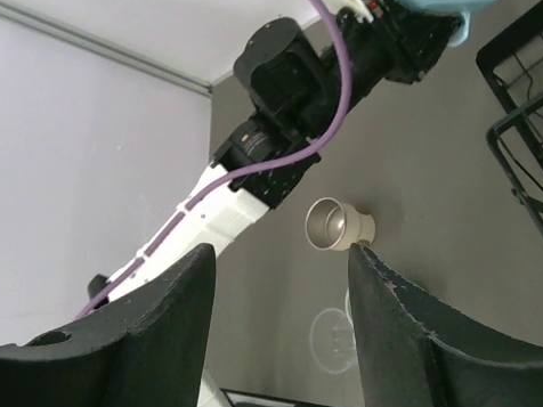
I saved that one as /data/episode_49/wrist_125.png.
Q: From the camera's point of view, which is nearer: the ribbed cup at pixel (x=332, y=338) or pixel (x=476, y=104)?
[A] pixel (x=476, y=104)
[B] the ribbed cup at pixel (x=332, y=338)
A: [A] pixel (x=476, y=104)
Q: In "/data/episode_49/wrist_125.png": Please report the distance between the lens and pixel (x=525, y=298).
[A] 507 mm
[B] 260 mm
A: [A] 507 mm
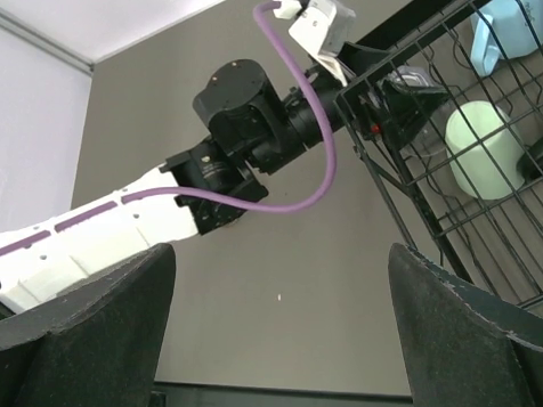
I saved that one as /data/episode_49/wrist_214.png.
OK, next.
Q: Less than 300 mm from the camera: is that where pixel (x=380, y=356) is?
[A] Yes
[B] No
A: [B] No
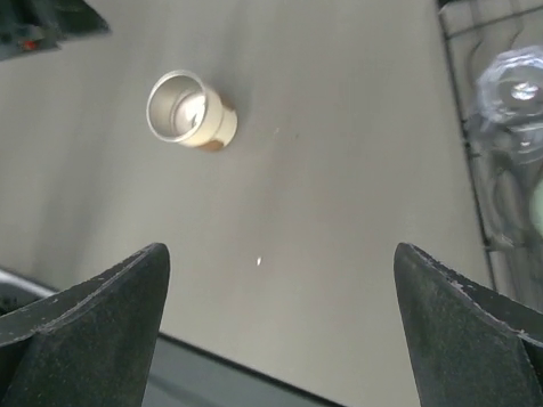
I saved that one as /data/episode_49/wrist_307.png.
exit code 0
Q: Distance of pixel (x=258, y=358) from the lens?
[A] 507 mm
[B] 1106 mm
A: [A] 507 mm
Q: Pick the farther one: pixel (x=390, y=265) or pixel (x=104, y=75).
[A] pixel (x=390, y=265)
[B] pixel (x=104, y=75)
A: [B] pixel (x=104, y=75)
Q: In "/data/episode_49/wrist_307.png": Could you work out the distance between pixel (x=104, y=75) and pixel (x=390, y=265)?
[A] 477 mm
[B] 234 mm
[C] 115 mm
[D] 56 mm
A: [A] 477 mm
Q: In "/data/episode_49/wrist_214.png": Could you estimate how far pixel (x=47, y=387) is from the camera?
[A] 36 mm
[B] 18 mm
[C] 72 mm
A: [C] 72 mm
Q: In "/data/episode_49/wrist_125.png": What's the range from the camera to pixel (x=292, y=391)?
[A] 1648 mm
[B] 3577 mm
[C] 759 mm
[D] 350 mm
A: [C] 759 mm
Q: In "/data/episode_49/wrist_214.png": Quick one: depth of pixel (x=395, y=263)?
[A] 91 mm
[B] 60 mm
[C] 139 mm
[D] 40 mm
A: [C] 139 mm
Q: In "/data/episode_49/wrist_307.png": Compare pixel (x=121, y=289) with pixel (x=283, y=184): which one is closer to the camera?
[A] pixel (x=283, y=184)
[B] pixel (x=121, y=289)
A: [B] pixel (x=121, y=289)
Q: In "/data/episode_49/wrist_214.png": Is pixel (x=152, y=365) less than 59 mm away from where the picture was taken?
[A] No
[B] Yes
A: [A] No
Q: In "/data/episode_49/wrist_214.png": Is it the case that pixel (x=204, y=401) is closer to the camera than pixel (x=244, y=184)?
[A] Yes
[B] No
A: [B] No
